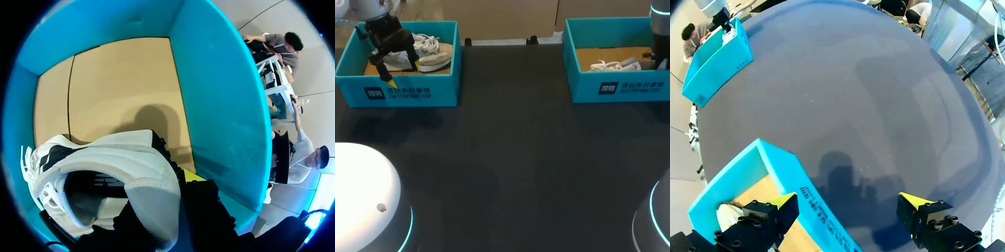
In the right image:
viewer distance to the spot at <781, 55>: 413 mm.
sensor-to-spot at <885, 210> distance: 248 mm.
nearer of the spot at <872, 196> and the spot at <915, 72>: The spot at <872, 196>.
